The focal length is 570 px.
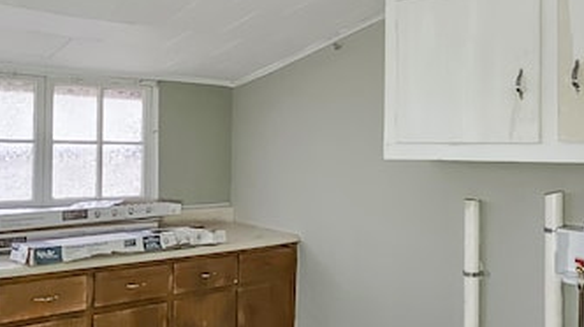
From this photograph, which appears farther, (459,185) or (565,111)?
(459,185)

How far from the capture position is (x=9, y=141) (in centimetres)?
303

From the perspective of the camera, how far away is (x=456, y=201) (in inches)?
107

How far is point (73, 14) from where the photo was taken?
7.76ft

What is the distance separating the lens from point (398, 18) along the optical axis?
2.45m

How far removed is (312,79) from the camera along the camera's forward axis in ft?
11.0

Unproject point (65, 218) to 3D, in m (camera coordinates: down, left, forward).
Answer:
(0.28, 1.16, 2.88)

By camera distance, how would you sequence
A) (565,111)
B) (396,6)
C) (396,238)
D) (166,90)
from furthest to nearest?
(166,90) > (396,238) > (396,6) > (565,111)

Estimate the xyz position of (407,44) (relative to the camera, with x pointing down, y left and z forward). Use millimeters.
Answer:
(-500, -478, 2426)

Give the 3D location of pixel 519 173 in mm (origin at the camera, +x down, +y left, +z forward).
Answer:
(37, -951, 2491)

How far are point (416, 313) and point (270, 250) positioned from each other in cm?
91

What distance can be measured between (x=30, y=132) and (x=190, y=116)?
1.03 metres

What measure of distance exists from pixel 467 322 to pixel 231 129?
6.70 ft

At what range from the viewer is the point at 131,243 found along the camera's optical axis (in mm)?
2798

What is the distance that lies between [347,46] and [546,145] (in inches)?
53.6

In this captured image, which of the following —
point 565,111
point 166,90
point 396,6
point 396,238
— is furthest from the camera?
point 166,90

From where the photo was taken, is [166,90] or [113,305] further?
[166,90]

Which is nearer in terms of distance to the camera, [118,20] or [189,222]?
[118,20]

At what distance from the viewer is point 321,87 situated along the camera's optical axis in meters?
3.30

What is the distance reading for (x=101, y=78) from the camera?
11.1ft

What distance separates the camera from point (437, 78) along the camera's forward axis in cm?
233

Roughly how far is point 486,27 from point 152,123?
2179mm

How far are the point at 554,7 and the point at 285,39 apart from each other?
1458mm
